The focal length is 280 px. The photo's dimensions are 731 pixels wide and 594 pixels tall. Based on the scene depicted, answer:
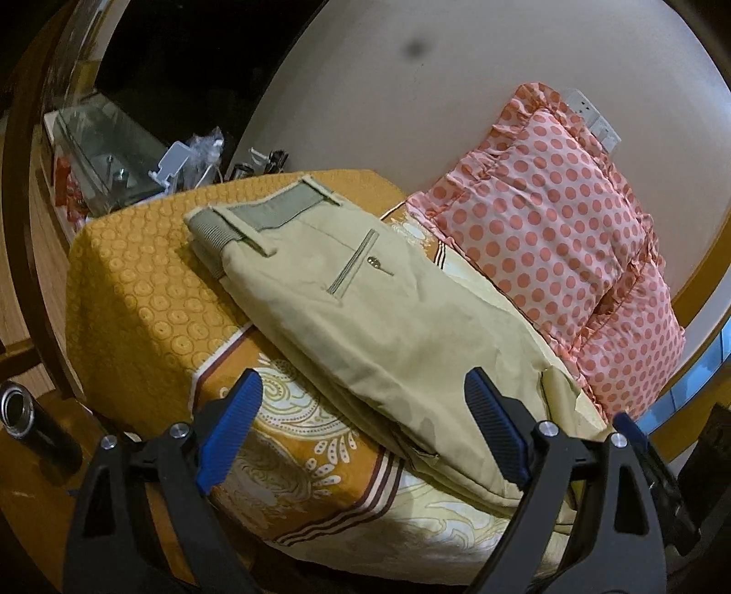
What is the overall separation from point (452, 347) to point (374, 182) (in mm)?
392

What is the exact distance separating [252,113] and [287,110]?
0.163 metres

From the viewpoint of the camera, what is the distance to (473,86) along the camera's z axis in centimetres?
45.6

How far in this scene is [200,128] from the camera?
1.589 ft

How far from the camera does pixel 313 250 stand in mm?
185

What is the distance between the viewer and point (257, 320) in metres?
0.133

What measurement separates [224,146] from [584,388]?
986mm

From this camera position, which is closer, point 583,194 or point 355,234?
point 355,234

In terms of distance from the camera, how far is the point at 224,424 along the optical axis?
7.2 cm

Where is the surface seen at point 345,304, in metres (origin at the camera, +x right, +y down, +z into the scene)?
(-0.011, 0.003, 0.155)

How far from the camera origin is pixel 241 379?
0.095 metres

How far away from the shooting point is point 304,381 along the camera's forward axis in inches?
5.28

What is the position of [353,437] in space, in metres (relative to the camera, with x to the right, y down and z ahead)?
(-0.006, 0.068, 0.126)

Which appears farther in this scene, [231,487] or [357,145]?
[357,145]

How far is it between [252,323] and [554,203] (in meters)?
0.554

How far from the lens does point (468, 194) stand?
0.474 metres

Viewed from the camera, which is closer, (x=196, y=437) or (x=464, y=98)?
(x=196, y=437)

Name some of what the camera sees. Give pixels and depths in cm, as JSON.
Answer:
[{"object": "waistband", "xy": [274, 213], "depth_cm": 19.9}, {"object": "pink polka-dot pillow", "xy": [548, 242], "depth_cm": 44.8}, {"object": "bed", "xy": [146, 293], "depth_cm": 10.8}, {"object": "pants", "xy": [389, 329], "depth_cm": 16.3}]
